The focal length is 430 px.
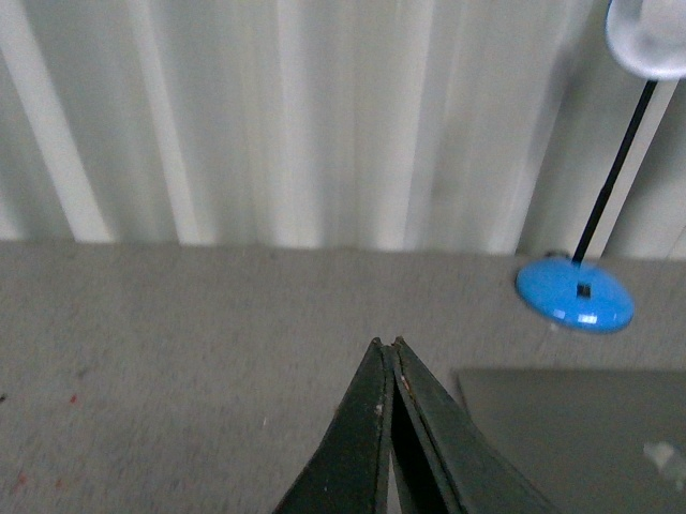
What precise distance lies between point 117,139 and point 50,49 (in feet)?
0.388

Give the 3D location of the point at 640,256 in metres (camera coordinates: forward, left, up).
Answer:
(0.640, -0.450, 0.010)

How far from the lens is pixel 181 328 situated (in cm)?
47.3

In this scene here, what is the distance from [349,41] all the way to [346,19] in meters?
0.022

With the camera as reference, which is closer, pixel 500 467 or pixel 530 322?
pixel 500 467

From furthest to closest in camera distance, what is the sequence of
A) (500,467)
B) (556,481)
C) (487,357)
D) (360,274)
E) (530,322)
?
(360,274) > (530,322) > (487,357) > (556,481) > (500,467)

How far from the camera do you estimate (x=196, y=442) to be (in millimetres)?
355

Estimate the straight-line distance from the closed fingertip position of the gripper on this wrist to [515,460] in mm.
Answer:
309

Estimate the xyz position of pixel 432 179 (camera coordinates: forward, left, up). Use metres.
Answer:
(0.580, -0.122, 0.114)

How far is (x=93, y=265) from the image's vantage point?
1.879 feet

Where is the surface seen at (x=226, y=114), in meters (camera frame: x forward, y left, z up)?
(0.539, 0.147, 0.189)

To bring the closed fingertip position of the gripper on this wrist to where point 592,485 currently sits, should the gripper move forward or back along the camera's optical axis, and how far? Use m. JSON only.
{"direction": "forward", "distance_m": 0.229}

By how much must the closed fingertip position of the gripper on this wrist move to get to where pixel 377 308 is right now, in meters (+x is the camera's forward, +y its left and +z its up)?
(0.412, -0.033, -0.033)

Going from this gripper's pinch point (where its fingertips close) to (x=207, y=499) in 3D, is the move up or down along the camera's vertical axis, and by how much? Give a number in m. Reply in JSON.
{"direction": "down", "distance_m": 0.155}

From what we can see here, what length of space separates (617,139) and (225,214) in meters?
0.526

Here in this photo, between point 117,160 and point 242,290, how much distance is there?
0.255 m

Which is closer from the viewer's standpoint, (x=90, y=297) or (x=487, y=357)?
(x=487, y=357)

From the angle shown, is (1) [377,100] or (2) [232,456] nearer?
(2) [232,456]

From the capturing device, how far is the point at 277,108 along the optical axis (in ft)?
1.691

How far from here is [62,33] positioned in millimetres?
476

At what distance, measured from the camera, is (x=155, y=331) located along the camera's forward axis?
46.7cm

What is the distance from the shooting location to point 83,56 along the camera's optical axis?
1.623ft

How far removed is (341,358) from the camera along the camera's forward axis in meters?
0.443

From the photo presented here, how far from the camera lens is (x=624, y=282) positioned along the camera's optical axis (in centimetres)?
58.4

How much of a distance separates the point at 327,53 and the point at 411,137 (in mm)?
140

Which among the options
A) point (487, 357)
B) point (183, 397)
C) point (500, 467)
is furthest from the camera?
point (487, 357)

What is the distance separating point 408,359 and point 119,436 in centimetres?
35.8
